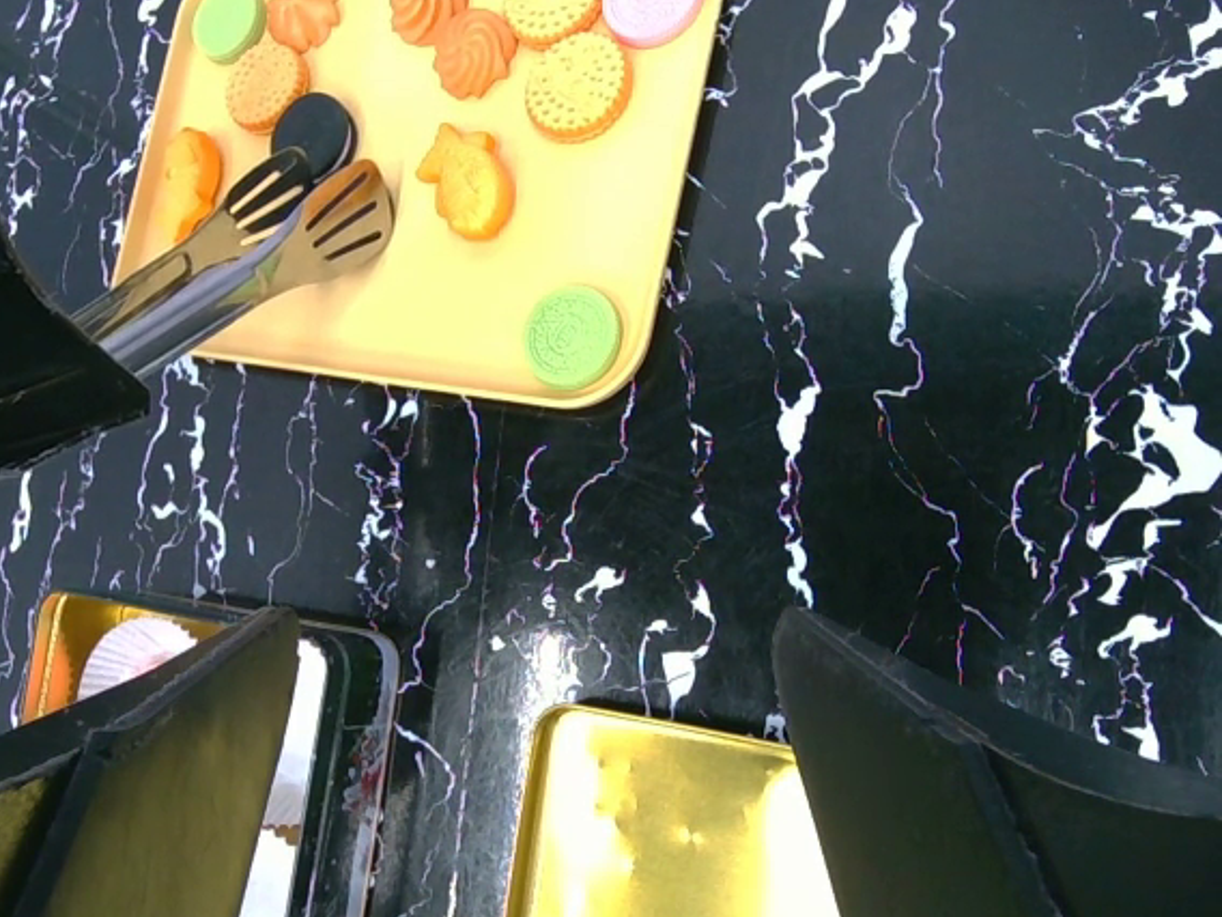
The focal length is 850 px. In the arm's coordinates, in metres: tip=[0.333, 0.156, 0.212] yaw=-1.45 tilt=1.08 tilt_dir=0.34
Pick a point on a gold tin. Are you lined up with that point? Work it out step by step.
Gold tin: at (670, 885)
Where the gripper would land if lowered straight down: (728, 648)
Error right in the image ≈ -0.026 m
Error up in the image ≈ -0.092 m
Image right, in the arm's axes = (cos(yaw), sin(yaw)) = (cos(-1.45), sin(-1.45)) = (0.121, -0.993)
Image up, in the arm's axes = (-sin(yaw), cos(yaw)) = (0.993, 0.121)
Move = error right * image right + error up * image up = -0.026 * (0.121, -0.993) + (-0.092) * (0.993, 0.121) = (-0.095, 0.015) m
New position = tip + move = (0.333, 0.156) + (-0.095, 0.015) = (0.238, 0.171) m
Length of the move = sqrt((-0.095)^2 + 0.015^2) = 0.096 m
Lined up (within 0.02 m)? 0.096 >= 0.02, so no
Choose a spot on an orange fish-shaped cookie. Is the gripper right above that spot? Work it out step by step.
Orange fish-shaped cookie: at (474, 181)
Where the gripper would land if lowered straight down: (728, 648)
Error right in the image ≈ -0.098 m
Error up in the image ≈ 0.206 m
Image right, in the arm's axes = (cos(yaw), sin(yaw)) = (cos(-1.45), sin(-1.45)) = (0.121, -0.993)
Image up, in the arm's axes = (-sin(yaw), cos(yaw)) = (0.993, 0.121)
Move = error right * image right + error up * image up = -0.098 * (0.121, -0.993) + 0.206 * (0.993, 0.121) = (0.193, 0.122) m
New position = tip + move = (0.333, 0.156) + (0.193, 0.122) = (0.526, 0.278) m
Length of the move = sqrt(0.193^2 + 0.122^2) = 0.228 m
Lined up (within 0.02 m)? 0.228 >= 0.02, so no
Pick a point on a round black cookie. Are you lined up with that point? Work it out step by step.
Round black cookie: at (315, 123)
Where the gripper would land if lowered straight down: (728, 648)
Error right in the image ≈ -0.189 m
Error up in the image ≈ 0.262 m
Image right, in the arm's axes = (cos(yaw), sin(yaw)) = (cos(-1.45), sin(-1.45)) = (0.121, -0.993)
Image up, in the arm's axes = (-sin(yaw), cos(yaw)) = (0.993, 0.121)
Move = error right * image right + error up * image up = -0.189 * (0.121, -0.993) + 0.262 * (0.993, 0.121) = (0.237, 0.219) m
New position = tip + move = (0.333, 0.156) + (0.237, 0.219) = (0.570, 0.375) m
Length of the move = sqrt(0.237^2 + 0.219^2) = 0.323 m
Lined up (within 0.02 m)? 0.323 >= 0.02, so no
